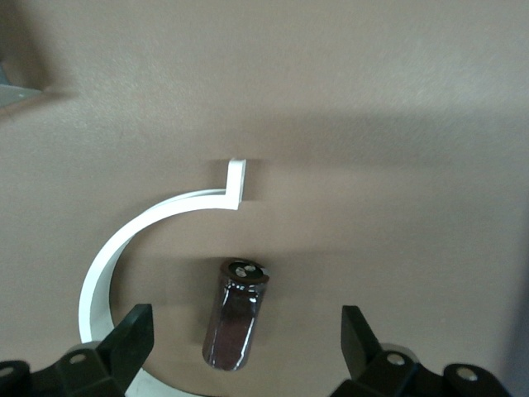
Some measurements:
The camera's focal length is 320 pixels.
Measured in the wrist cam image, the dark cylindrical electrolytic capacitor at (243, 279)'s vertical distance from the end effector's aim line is 1.8 centimeters up.
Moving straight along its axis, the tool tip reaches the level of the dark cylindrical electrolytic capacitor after 1.7 centimeters.
